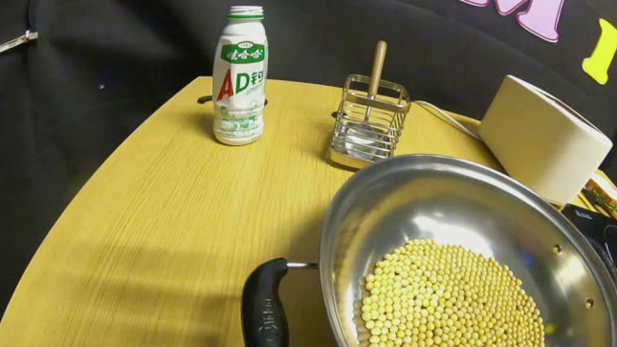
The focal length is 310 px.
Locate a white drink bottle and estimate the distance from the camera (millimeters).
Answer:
(239, 75), 326 millimeters

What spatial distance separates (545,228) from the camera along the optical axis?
0.797 ft

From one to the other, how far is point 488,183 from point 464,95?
0.578 m

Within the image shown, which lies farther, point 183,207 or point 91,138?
point 91,138

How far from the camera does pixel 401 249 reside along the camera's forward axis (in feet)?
0.822

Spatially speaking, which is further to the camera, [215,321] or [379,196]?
[379,196]

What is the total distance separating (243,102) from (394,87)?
0.196 meters

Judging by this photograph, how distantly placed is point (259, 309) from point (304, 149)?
11.97 inches

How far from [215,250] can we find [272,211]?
0.072 m

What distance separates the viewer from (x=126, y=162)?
330 mm

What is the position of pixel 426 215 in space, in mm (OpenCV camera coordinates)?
(108, 40, 270)

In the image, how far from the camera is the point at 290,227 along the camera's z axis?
0.275 m

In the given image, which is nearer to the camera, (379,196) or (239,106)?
(379,196)

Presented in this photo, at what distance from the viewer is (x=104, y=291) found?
186 mm

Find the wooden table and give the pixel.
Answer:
(148, 276)

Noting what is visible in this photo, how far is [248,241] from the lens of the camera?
253 millimetres

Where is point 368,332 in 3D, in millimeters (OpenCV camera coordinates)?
(42, 122, 184)

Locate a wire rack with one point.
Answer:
(368, 123)

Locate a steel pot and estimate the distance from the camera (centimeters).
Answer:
[560, 276], 21.6 centimeters

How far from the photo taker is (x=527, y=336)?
0.181m

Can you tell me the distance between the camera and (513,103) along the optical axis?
0.454m
